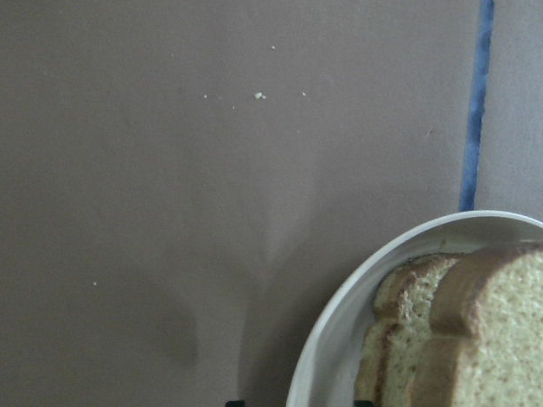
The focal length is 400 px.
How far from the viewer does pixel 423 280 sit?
172mm

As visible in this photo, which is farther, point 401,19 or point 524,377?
point 401,19

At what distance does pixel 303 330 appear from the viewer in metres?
0.197

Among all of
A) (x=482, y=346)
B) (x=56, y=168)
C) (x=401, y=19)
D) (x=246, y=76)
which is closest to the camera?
(x=482, y=346)

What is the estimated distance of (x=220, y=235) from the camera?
7.31 inches

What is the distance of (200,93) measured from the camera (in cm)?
18.3

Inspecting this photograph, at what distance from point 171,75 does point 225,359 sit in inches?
5.17

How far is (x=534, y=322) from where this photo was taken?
0.487 ft

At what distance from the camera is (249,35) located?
0.623ft

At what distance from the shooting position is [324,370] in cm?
17.7

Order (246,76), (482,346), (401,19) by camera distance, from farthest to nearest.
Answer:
(401,19), (246,76), (482,346)

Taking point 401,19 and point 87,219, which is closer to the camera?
point 87,219

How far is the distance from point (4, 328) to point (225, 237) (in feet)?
0.316

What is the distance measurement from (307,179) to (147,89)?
0.084m

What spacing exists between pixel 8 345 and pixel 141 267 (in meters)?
0.059

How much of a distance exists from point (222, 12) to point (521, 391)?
19.8 cm

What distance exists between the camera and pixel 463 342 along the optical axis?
0.142 metres

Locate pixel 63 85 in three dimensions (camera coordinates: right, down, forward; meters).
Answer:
(-0.086, -0.049, 0.167)

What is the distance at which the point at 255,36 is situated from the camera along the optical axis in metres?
0.191

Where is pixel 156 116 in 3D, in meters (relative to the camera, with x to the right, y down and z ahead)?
(-0.051, -0.038, 0.178)

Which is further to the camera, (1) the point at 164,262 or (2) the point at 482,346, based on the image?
(1) the point at 164,262

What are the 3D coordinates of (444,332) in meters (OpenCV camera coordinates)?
(0.065, 0.048, 0.150)

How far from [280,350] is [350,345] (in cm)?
3.4
